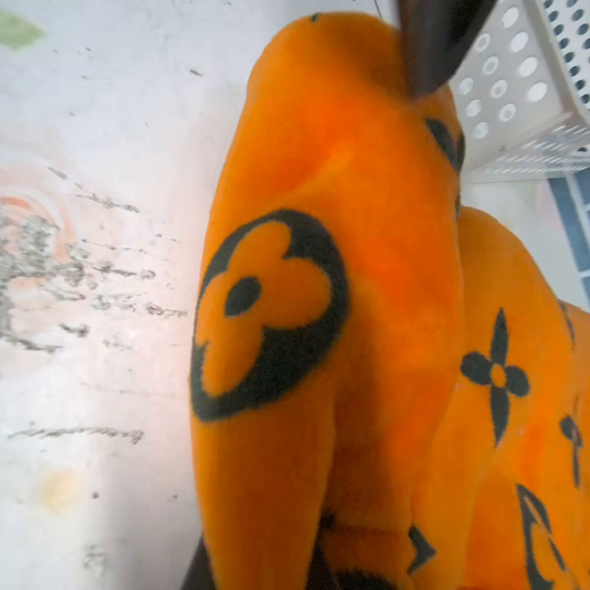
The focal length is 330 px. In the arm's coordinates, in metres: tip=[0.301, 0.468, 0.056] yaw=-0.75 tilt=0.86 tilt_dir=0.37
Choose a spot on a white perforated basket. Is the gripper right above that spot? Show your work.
White perforated basket: at (560, 97)
Going straight down, the gripper lands at: (203, 471)
Gap right in the image ~ 0.192 m
Gap up in the image ~ 0.194 m
Image right, in the arm's axes = (cos(yaw), sin(yaw)) = (cos(-0.75), sin(-0.75)) = (0.732, -0.682)
Image up, in the arm's axes = (-sin(yaw), cos(yaw)) = (0.682, 0.732)
Move = gap right * image right + gap up * image up = 0.192 * (0.732, -0.682) + 0.194 * (0.682, 0.732) = (0.273, 0.011) m
Goal = tip + move = (0.301, 0.468) + (0.273, 0.011) = (0.574, 0.479) m
Length of the move = sqrt(0.273**2 + 0.011**2) = 0.273 m
Lined up (within 0.02 m)? 0.273 >= 0.02, so no
